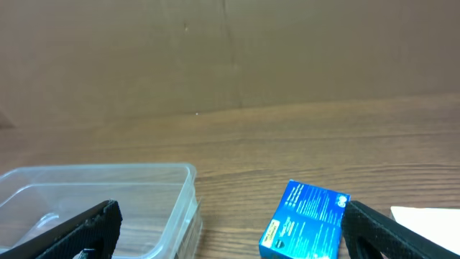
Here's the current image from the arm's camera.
Question: I need to know whether the blue box seen at (x=300, y=236) is less than 50 centimeters from the hand's fingertips.
Answer: yes

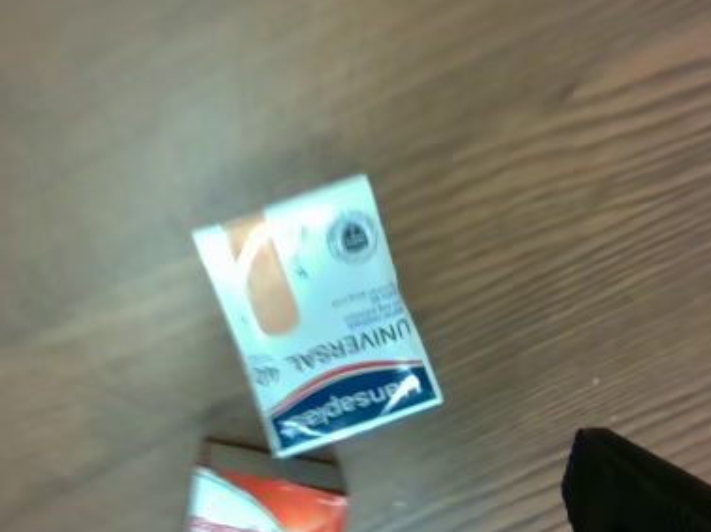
Question: I need to know whether the red box seen at (x=268, y=504) is less than 30 centimeters from the hand's fingertips.
Answer: yes

